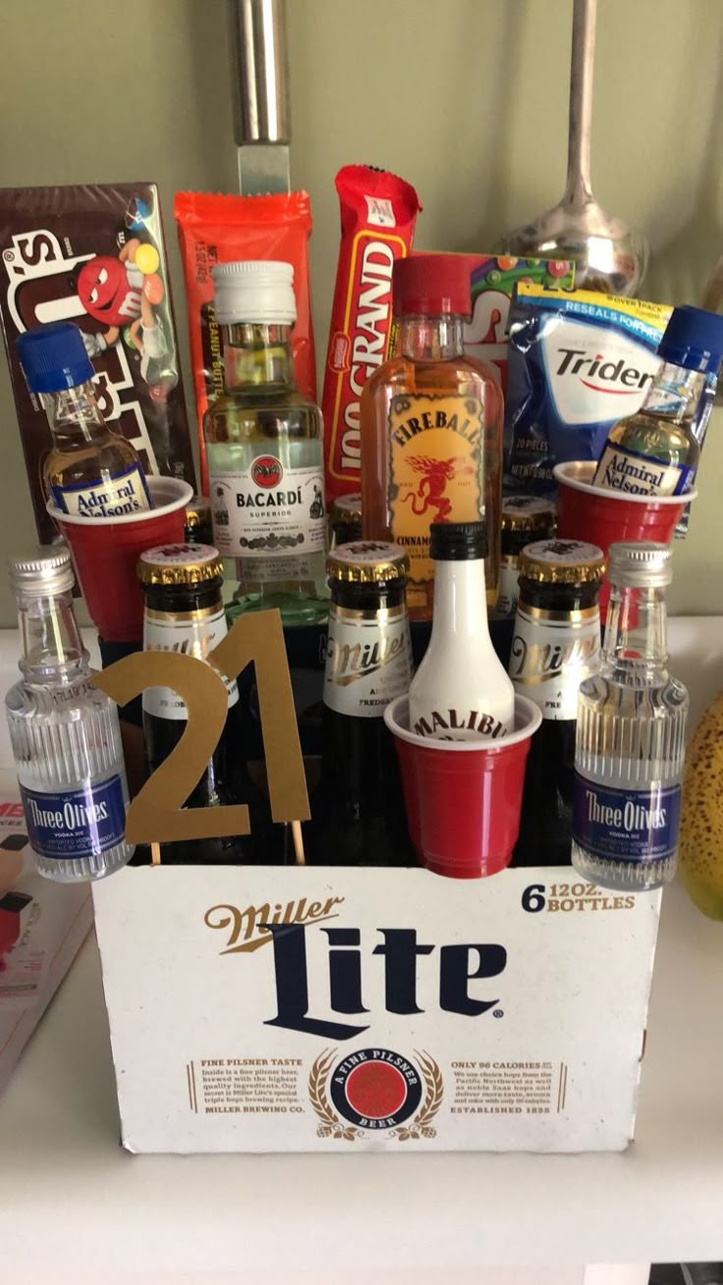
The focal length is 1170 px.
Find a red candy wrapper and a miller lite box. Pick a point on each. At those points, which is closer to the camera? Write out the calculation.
Red candy wrapper: at (361, 306), depth ≈ 51.4 cm
Miller lite box: at (374, 1007), depth ≈ 42.2 cm
Compare the depths: 42.2 < 51.4
Closer: miller lite box
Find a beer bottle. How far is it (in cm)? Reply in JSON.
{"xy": [361, 710], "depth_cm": 41.8}
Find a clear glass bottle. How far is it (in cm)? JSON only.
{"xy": [430, 427], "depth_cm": 44.3}
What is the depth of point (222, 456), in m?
0.46
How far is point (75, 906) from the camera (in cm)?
60.1
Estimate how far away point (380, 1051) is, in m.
0.43
